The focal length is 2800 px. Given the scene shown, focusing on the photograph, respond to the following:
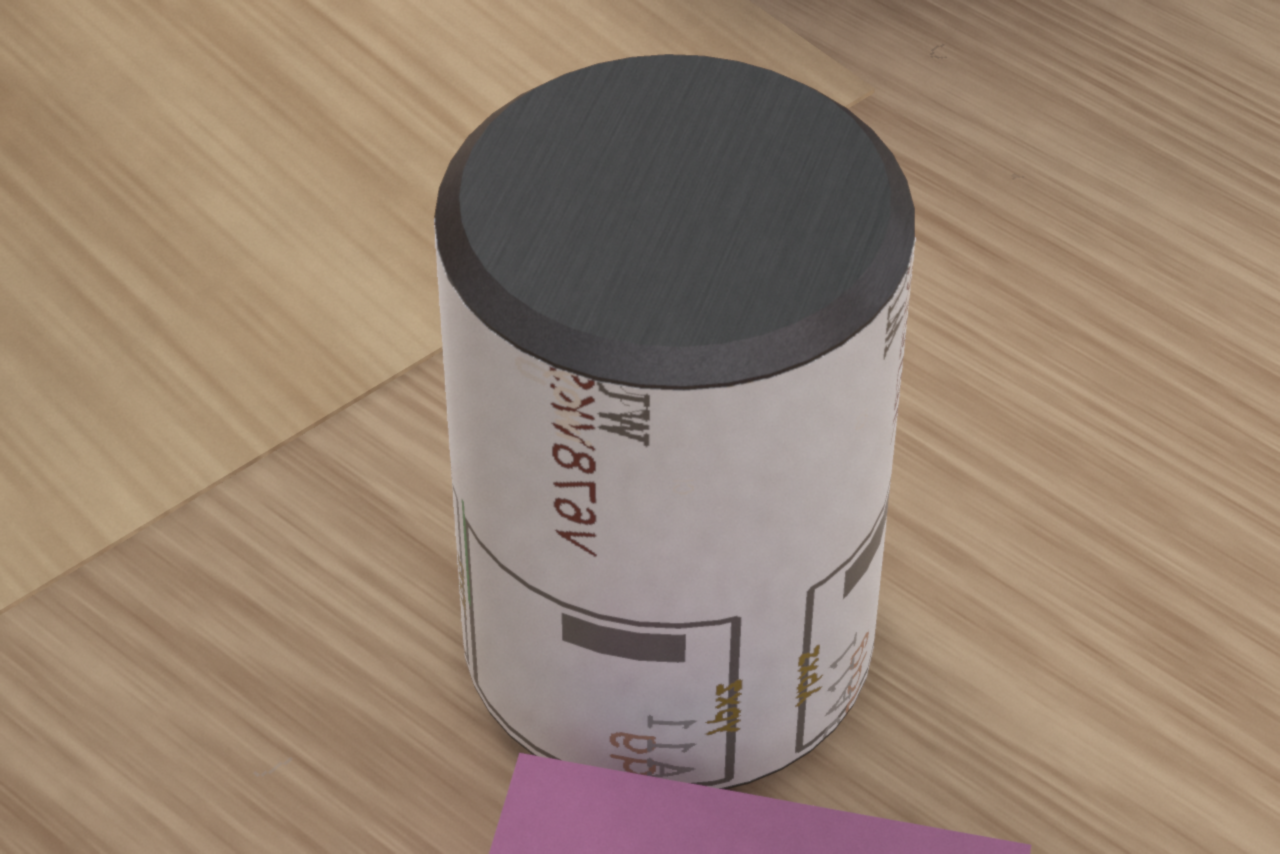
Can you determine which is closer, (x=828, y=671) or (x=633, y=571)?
(x=633, y=571)

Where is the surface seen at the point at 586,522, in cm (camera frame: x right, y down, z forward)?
(-0.8, 1.5, 43.1)

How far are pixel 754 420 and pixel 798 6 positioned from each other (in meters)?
0.239

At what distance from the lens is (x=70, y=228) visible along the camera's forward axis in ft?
1.903

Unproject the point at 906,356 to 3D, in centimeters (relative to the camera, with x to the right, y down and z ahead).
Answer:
(5.3, -1.4, 55.7)

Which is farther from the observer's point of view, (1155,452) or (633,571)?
(1155,452)

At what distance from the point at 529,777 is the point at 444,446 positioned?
0.103 m

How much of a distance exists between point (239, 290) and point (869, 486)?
6.79 inches

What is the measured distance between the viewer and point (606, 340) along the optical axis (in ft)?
1.332

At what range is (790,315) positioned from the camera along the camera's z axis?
0.409 metres

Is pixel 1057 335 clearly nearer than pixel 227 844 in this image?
No

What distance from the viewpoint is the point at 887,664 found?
505 mm

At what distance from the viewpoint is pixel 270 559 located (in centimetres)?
52.1

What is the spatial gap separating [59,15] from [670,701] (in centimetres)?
25.5

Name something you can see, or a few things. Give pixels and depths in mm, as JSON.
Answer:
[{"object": "can", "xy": [672, 411], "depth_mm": 409}]

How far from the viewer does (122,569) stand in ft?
1.703

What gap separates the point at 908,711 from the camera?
0.497m

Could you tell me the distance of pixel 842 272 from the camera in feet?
1.363
